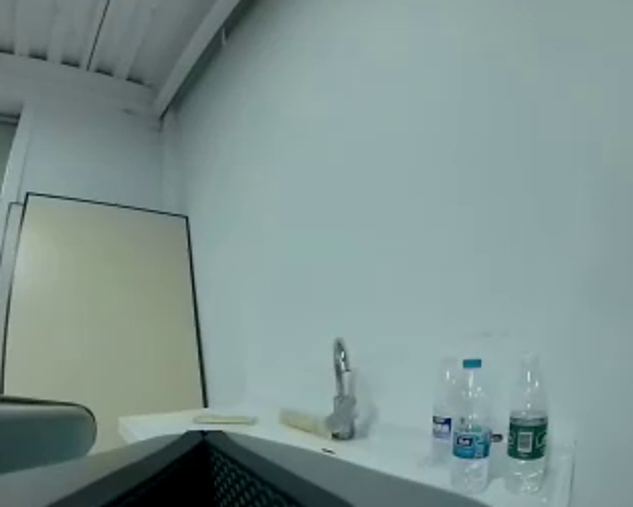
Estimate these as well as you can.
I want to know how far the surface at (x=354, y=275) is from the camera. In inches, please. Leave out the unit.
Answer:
35.8
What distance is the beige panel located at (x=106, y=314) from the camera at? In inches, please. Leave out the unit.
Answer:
45.1
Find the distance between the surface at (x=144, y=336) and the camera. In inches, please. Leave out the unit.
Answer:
48.7
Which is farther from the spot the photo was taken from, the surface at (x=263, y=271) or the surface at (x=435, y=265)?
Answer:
surface at (x=263, y=271)
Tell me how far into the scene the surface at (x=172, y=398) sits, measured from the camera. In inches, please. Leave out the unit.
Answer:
47.4
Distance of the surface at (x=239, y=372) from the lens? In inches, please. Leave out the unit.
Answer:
47.0
